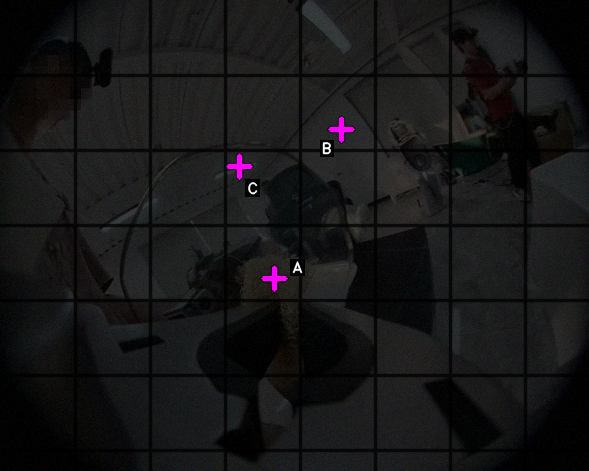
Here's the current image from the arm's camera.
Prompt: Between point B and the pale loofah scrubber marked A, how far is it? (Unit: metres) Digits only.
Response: 3.65

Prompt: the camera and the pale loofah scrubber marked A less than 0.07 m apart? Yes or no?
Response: No.

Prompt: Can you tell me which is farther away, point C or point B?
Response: point C

